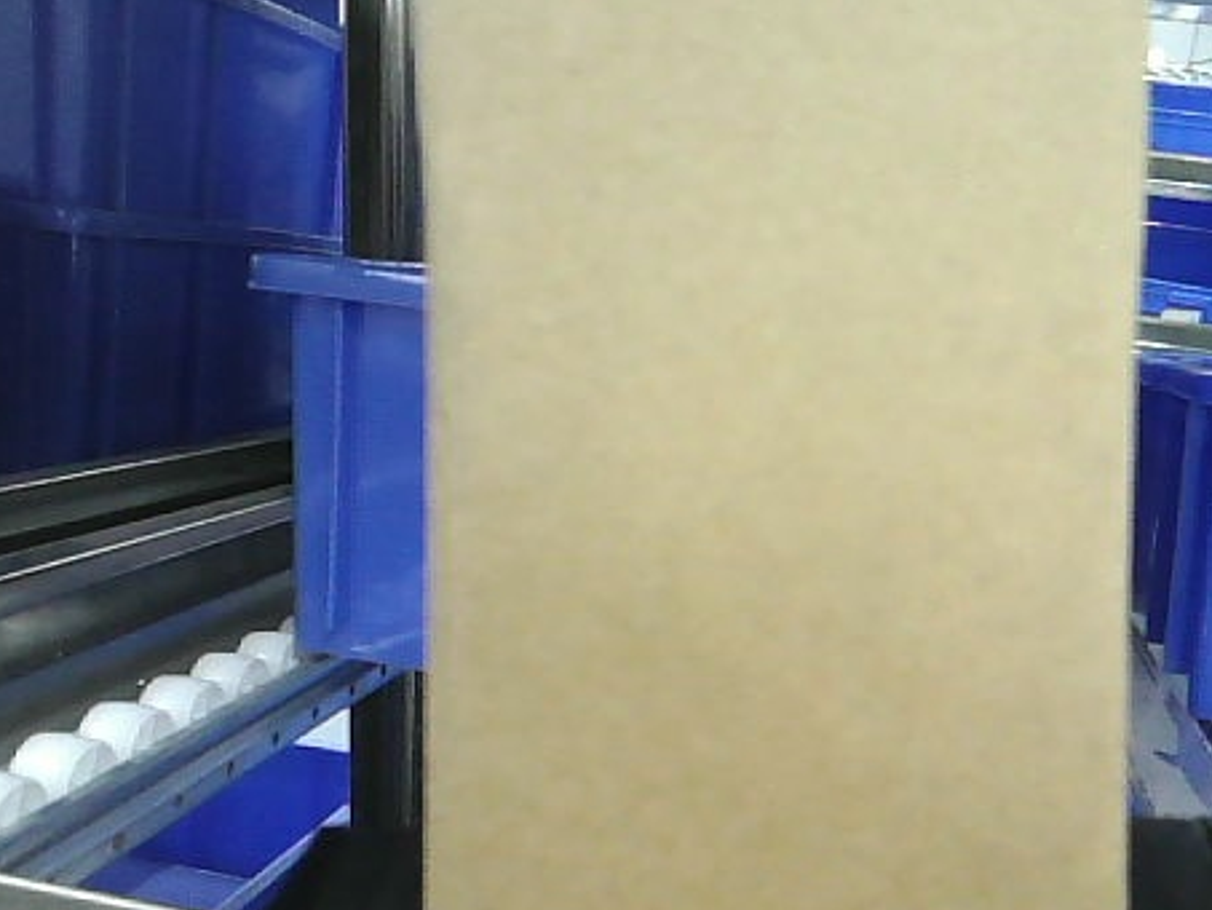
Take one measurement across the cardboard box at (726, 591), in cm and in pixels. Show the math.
Real size ~ 4.5 cm
Opposite edges: (432, 591), (1127, 591)
Apparent size = 1127 - 432 = 695 px
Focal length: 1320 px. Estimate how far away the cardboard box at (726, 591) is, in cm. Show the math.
Distance = focal length * real size / apparent size = 1320 * 4.5 / 695 = 8.5 cm
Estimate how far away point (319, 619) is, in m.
0.606
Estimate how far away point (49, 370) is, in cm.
82.5
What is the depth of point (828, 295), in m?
0.084
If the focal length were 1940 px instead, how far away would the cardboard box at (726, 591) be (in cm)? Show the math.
Distance = focal length * real size / apparent size = 1940 * 4.5 / 695 = 12.6 cm
